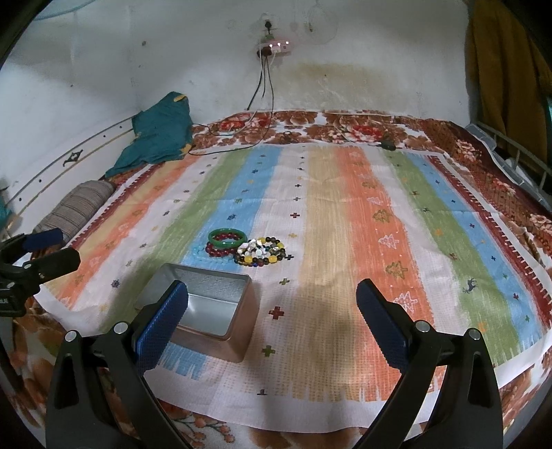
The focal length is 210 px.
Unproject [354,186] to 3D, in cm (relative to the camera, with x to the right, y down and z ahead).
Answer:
(20.7, -10.4, 52.3)

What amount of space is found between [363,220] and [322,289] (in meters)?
0.194

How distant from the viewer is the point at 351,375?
19.3cm

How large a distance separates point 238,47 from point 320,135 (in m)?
0.689

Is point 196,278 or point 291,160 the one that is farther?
point 291,160

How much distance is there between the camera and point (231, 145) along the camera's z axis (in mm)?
884

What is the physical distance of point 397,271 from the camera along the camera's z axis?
311mm

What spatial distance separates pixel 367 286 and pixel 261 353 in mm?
189

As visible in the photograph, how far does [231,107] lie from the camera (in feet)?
3.461

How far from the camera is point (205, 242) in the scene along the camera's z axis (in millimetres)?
414

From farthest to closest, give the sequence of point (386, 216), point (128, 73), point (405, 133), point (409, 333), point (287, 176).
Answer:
point (128, 73) > point (405, 133) > point (287, 176) > point (386, 216) > point (409, 333)

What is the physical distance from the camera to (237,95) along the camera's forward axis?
1007 mm

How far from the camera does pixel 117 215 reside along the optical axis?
0.547 metres

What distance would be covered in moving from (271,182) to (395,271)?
0.393 m

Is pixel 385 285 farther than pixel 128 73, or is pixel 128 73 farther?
pixel 128 73

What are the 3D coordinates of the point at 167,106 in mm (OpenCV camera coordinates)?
(-654, -719, 1010)

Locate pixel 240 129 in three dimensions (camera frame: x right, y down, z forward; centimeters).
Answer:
(-18.3, -50.0, 100.7)

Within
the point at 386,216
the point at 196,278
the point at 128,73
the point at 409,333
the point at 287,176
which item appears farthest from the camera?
the point at 128,73

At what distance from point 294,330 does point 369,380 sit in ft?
0.391

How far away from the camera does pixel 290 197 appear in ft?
1.661

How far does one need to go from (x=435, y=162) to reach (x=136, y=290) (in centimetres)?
102.8

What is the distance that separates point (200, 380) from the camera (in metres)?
0.193

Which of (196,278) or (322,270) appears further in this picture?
(322,270)
